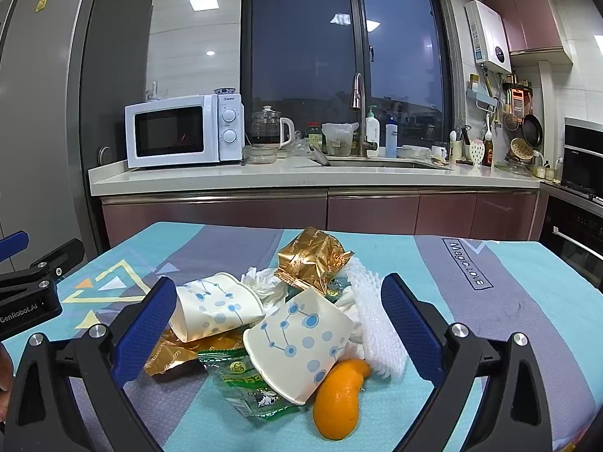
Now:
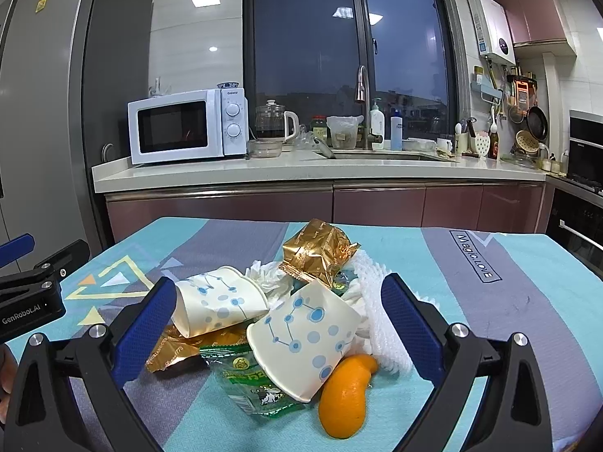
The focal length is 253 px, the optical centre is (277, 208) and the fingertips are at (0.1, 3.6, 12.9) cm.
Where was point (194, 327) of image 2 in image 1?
[191, 332]
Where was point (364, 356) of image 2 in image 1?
[357, 361]
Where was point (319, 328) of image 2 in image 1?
[314, 334]
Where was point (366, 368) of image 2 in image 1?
[359, 372]
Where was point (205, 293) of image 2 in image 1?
[202, 299]
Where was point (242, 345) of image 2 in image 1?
[238, 349]
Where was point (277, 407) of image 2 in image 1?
[273, 409]
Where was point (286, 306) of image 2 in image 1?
[282, 312]
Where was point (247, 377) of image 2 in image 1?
[244, 381]
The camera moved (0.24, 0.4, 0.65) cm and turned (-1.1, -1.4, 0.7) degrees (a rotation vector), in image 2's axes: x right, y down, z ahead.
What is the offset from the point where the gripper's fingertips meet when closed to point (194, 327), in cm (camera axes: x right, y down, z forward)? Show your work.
Match in image 1: (191, 332)
Lens distortion: too large to triangulate
Depth by eye ≈ 18.8 cm
Right of the camera ≈ -7.0 cm
Down from the camera ≈ 10.1 cm
From the fingertips = (right, down, depth) - fingertips = (-7.0, 10.1, 18.8) - (0.1, 3.6, 12.9) = (-7.1, 6.5, 5.9) cm
Between the fingers? no
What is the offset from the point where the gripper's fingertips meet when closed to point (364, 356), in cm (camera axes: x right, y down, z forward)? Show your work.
Match in image 1: (357, 361)
Lens distortion: too large to triangulate
Depth by eye ≈ 17.1 cm
Right of the camera ≈ 7.1 cm
Down from the camera ≈ 12.1 cm
From the fingertips = (right, down, depth) - fingertips = (7.1, 12.1, 17.1) - (0.1, 3.6, 12.9) = (7.0, 8.5, 4.2) cm
Between the fingers? no
